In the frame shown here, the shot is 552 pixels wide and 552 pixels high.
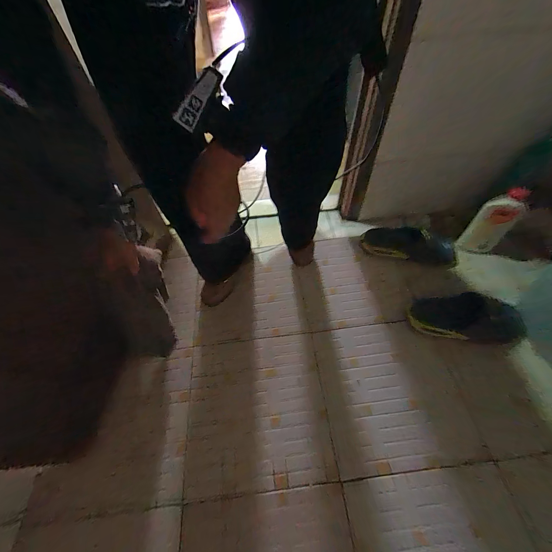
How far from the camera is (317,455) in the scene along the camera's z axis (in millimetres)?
487

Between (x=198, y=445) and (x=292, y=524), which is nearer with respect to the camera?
(x=292, y=524)

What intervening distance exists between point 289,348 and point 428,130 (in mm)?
667

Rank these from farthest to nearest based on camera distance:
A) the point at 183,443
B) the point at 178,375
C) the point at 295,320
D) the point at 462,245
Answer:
the point at 462,245, the point at 295,320, the point at 178,375, the point at 183,443

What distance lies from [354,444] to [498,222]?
62.6 cm

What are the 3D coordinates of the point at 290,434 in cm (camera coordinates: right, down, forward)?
(2.9, 31.8, 50.9)

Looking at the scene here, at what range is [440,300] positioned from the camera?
2.283 ft

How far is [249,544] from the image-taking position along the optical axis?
43.2 centimetres

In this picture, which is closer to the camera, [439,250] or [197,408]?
[197,408]

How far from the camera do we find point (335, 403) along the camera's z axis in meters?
0.540

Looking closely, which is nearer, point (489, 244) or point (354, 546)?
point (354, 546)

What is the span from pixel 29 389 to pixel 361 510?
0.614m

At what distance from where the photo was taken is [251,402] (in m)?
0.553

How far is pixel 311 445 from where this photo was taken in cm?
49.5

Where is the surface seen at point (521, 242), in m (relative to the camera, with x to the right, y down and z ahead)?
(0.643, -0.088, 0.662)

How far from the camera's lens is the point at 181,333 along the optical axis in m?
0.624

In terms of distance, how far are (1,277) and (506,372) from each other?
3.251 ft

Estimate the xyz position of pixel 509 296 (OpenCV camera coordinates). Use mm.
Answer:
(619, 54, 671)

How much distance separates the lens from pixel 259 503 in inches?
18.04

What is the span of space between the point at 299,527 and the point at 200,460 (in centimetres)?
21.1

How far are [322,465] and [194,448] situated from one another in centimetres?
25.1

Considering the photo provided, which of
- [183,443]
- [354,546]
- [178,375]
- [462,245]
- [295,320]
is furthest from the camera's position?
[462,245]

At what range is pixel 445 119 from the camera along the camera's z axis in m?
0.628
